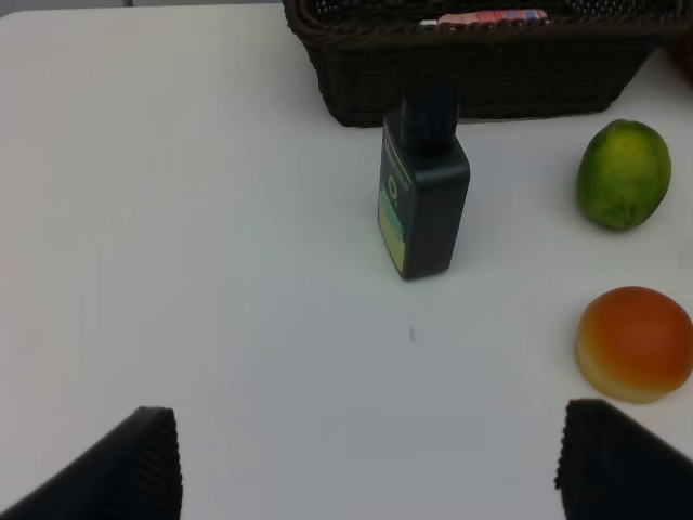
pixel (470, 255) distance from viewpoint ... 45.1 centimeters
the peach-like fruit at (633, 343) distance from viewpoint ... 35.3 centimeters
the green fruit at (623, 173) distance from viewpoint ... 42.6 centimeters
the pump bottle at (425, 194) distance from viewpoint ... 35.6 centimeters
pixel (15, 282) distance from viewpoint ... 43.0 centimeters
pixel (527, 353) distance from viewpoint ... 40.6 centimeters
